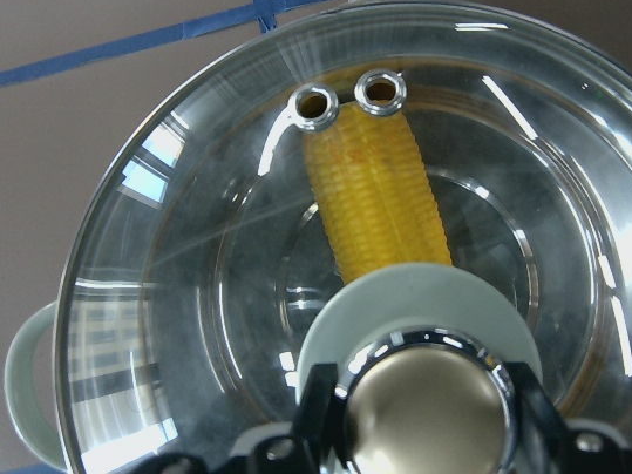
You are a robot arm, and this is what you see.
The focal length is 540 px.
how far do the fingers have to go forward to get to the lid
A: 42 millimeters B: 81 millimeters C: 11 millimeters D: 21 millimeters
B
From the wrist camera's point of view, how high or low is the lid relative to the gripper's aim?
A: down 51 millimeters B: up 51 millimeters
B
lateral delta fingertips to the lid
A: left 72 millimeters B: right 72 millimeters
B
